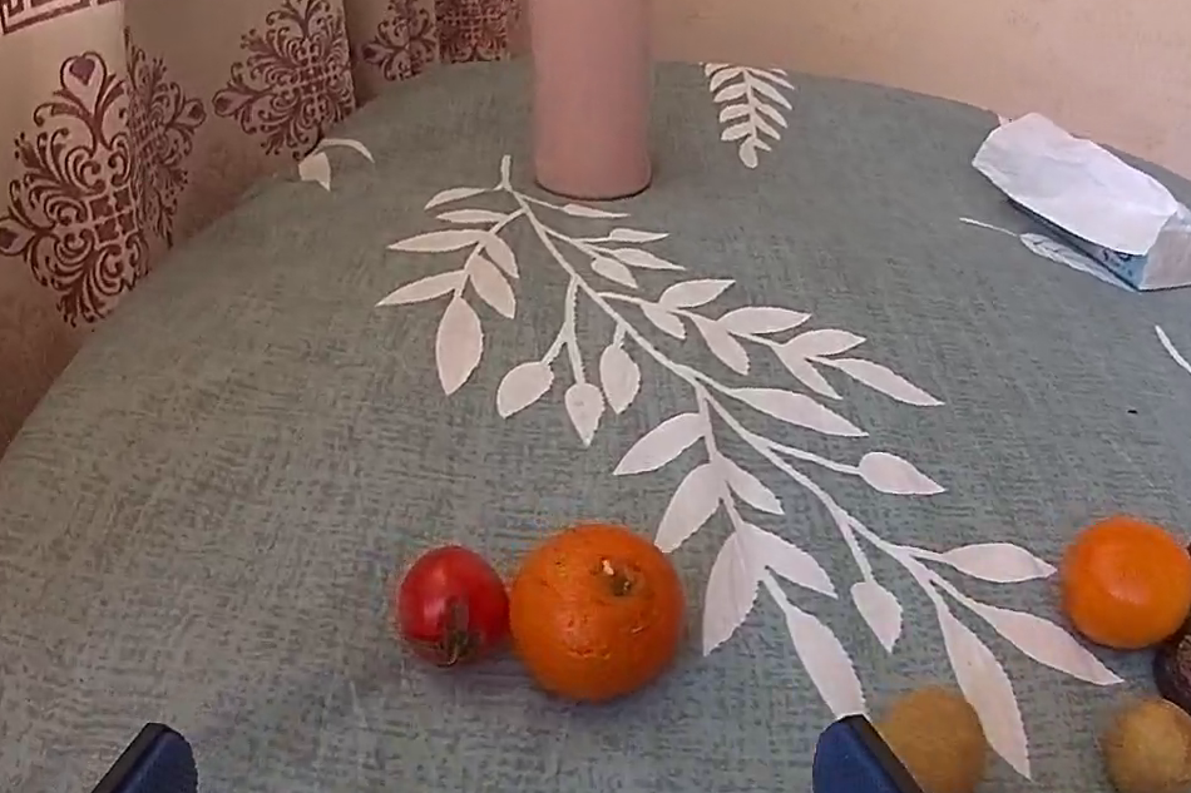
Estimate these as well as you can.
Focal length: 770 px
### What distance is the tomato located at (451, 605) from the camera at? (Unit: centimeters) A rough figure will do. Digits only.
16

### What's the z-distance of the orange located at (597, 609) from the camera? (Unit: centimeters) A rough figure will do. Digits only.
16

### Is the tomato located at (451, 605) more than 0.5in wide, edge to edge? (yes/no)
Yes

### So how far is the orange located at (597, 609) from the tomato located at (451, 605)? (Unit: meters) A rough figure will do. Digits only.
0.03

